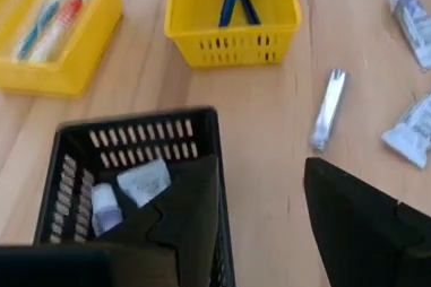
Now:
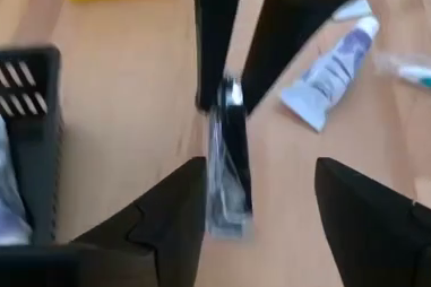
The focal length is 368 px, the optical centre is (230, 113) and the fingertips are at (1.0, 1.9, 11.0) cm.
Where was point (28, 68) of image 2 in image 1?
[190, 123]
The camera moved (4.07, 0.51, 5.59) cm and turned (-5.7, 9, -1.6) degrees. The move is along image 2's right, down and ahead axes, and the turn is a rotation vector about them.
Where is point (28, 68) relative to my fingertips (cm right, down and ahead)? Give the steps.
In image 1: (190, 123)
Lens distortion: small
Corrected for the turn = (190, 123) rotated by (5.7, -9, 1.6) degrees = (130, 84)
Disparity in x = 130 - 28 = 102 px
Pixels from centre = 130 - 230 = -100 px
Depth = (focal length * move right - pixels from centre * move ahead) / disparity = (368 * 4.07 - (-100) * 5.59) / 102 = (1497.76 - (-559)) / 102 = 2056.76 / 102 = 20.2 cm
Right of the camera = (x - centre x) * depth / focal length = (28 - 230) * 20.2 / 368 = -11.1 cm
Down from the camera = (y - centre y) * depth / focal length = (68 - 113) * 20.2 / 368 = -2.5 cm
From the fingertips = (right, down, depth) - fingertips = (-11.1, -2.5, 20.2) - (1.0, 1.9, 11.0) = (-12.1, -4.4, 9.2) cm
Would the fingertips close on that exact spot? no
